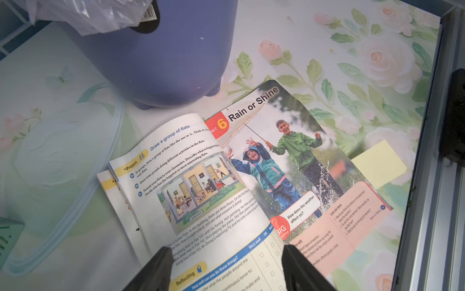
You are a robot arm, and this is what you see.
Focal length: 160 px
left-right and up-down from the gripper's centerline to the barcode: Left 6 cm / up 12 cm
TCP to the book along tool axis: 12 cm
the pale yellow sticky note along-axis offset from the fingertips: 16 cm
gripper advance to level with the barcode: 10 cm
